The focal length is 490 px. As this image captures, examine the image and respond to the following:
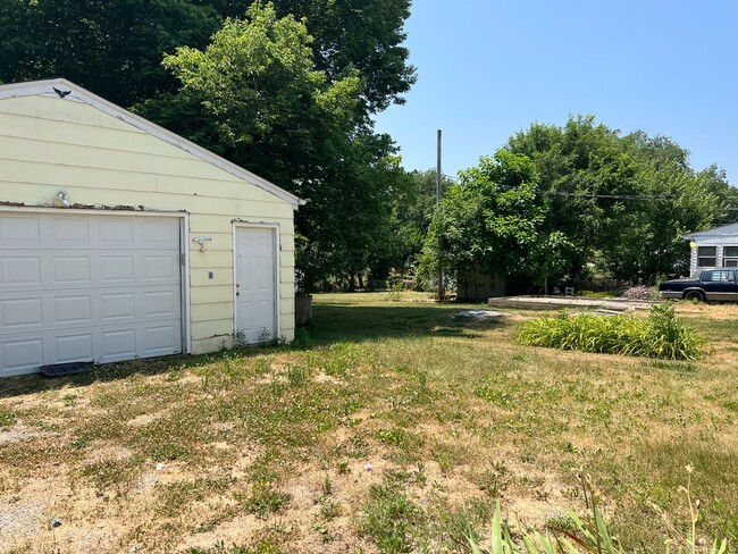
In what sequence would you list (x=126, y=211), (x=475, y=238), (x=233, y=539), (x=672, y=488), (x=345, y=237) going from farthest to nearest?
(x=475, y=238) → (x=345, y=237) → (x=126, y=211) → (x=672, y=488) → (x=233, y=539)

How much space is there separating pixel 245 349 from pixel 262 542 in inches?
226

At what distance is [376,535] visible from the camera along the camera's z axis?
109 inches

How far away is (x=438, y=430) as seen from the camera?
14.5 ft

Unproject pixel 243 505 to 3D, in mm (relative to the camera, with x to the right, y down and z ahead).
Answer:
(-794, 1448, 3107)

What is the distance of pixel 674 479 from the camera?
11.1 ft

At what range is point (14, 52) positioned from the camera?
11.3 m

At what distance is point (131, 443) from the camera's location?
4.12 metres

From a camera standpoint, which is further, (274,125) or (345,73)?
(345,73)

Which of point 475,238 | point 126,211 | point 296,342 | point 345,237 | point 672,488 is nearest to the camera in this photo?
point 672,488

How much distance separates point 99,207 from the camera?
6801mm

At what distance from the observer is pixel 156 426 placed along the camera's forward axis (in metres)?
4.52

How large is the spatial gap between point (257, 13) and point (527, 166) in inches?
549

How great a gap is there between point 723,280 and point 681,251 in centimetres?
847

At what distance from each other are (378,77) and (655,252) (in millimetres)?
17150

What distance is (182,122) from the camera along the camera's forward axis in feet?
34.0

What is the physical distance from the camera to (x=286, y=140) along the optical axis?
10.6m

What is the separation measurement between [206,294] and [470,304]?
1308 centimetres

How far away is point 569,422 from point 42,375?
629 cm

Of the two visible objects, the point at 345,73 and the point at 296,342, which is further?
the point at 345,73

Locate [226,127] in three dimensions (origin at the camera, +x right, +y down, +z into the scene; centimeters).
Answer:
(-274, -288, 945)

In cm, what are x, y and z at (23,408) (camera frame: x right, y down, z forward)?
(-355, 135, 504)

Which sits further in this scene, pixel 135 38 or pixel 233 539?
pixel 135 38
